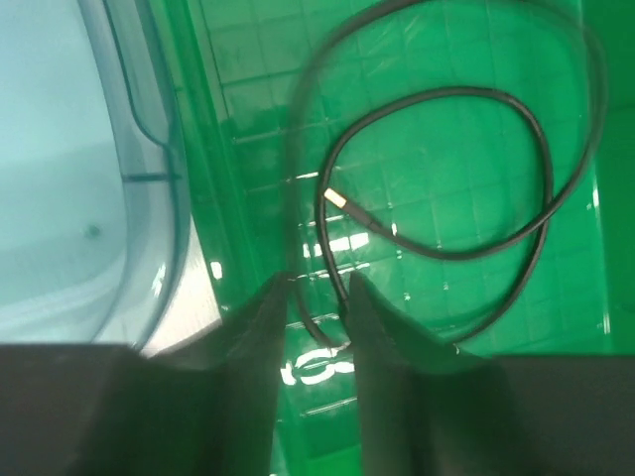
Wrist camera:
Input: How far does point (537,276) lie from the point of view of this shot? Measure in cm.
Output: 25.0cm
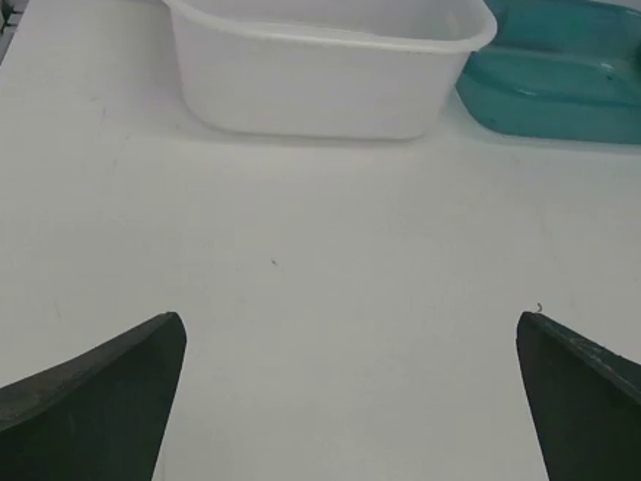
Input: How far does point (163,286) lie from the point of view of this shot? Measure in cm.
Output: 50.4cm
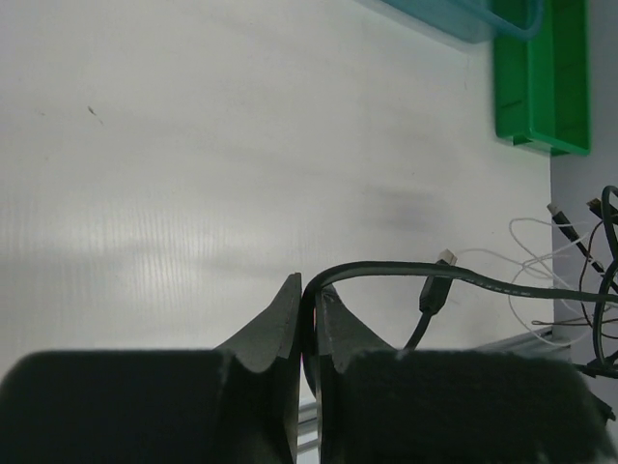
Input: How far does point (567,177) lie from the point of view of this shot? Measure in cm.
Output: 78.1cm
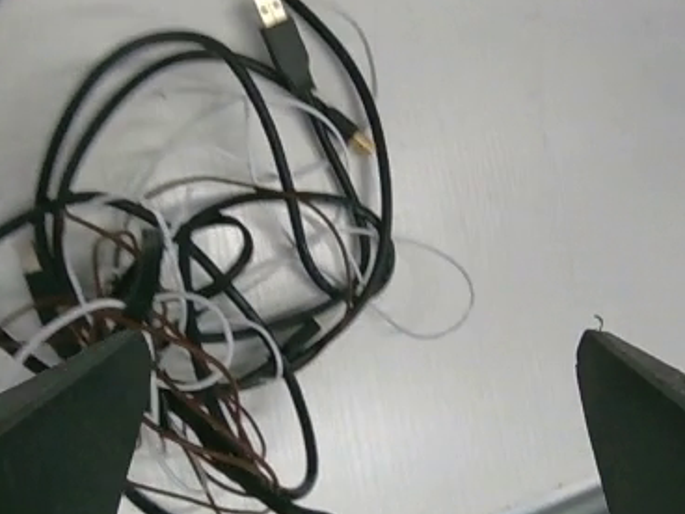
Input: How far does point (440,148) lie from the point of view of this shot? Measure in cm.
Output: 38.5cm
